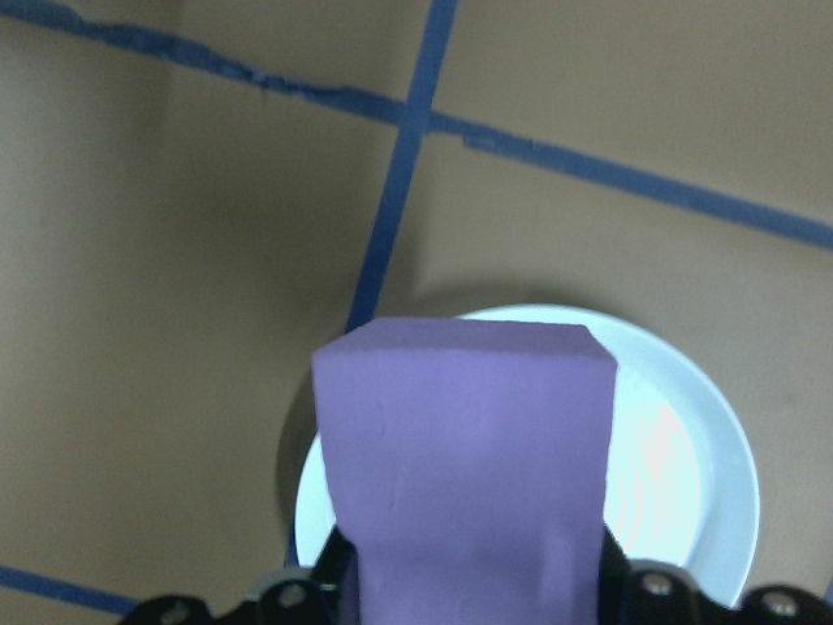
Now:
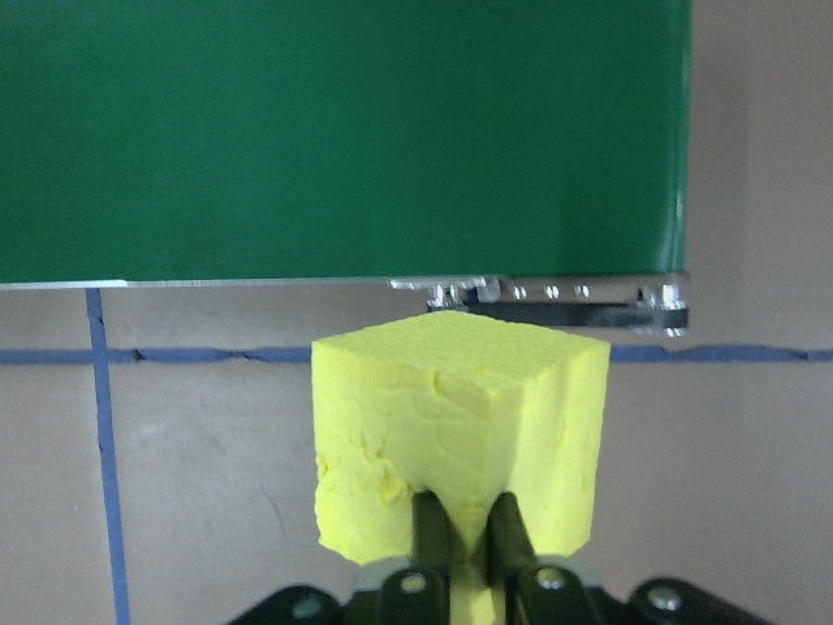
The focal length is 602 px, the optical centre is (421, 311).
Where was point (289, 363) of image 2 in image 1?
out of view
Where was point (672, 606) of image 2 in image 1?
on the gripper
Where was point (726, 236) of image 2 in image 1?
out of view
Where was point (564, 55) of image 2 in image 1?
out of view
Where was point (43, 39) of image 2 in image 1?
out of view
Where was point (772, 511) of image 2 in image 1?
[185, 294]
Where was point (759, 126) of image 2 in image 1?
out of view
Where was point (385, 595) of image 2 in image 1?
on the gripper
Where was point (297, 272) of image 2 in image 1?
out of view
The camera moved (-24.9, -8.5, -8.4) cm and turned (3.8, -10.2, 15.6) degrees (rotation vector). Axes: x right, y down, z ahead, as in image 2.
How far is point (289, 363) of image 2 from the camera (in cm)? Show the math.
Match in image 1: out of view, so can't triangulate
Depth ≈ 36.9 cm
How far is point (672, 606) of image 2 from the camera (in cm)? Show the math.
Match in image 1: it moves with the camera, so can't triangulate
Depth ≈ 10.6 cm
